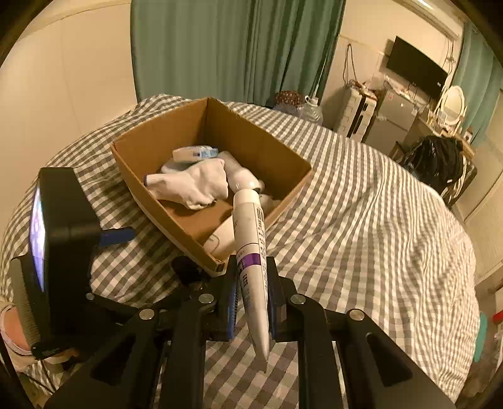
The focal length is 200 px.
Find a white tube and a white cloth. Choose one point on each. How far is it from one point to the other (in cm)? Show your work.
White tube: at (247, 215), depth ~ 12.0 cm
White cloth: at (196, 186), depth ~ 28.3 cm
Offset across the image ~ 8.7 cm
Depth offset = 28.3 - 12.0 = 16.3 cm
Straight-line distance = sqrt(offset across the image**2 + depth offset**2) = sqrt(8.7**2 + 16.3**2) = 18.5 cm
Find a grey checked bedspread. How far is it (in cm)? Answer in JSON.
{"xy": [365, 238], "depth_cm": 29.6}
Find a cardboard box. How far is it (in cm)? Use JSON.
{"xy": [140, 151], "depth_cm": 25.9}
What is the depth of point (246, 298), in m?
0.09
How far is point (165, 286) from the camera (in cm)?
23.7
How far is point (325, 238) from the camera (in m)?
0.29
